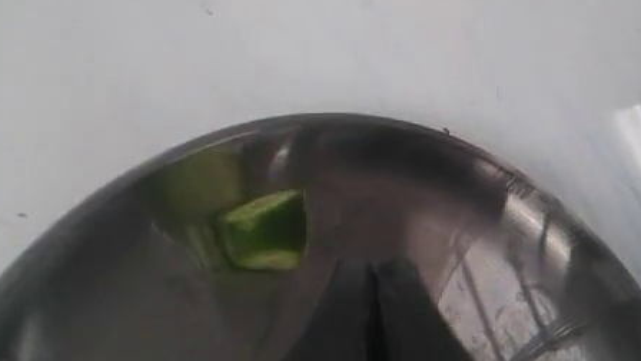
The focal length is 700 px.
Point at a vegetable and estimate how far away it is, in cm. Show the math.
Location: (265, 229)
Edge pixels: (222, 246), (305, 225)
Span in pixels = √((305 − 222)² + (246 − 225)²) = 86 px
Physical span ≈ 2.9 cm
Distance = focal length × physical span ÷ span in pixels = 700 × 2.9 ÷ 86 = 23.6 cm
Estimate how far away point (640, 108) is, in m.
0.36
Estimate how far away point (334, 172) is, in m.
0.25
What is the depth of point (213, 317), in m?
0.21
